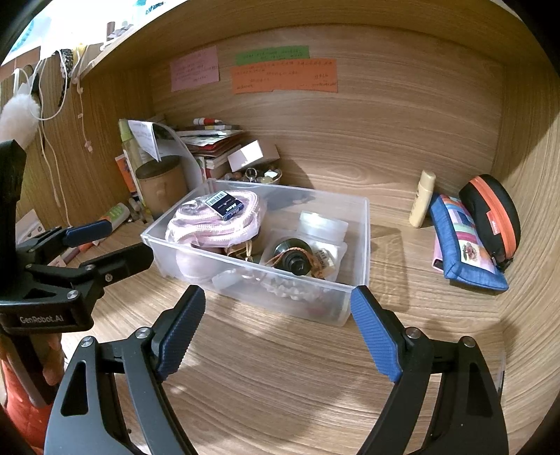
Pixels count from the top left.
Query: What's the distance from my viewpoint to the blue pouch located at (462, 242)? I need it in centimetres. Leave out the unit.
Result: 20.4
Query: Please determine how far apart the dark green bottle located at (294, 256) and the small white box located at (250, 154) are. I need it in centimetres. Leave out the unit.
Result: 23.7
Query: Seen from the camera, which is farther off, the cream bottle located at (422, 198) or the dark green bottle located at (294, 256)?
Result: cream bottle
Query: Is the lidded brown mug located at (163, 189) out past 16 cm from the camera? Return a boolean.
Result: True
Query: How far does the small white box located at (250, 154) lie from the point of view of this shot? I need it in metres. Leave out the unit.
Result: 0.360
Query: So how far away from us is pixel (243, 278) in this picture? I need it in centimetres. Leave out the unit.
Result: 20.4
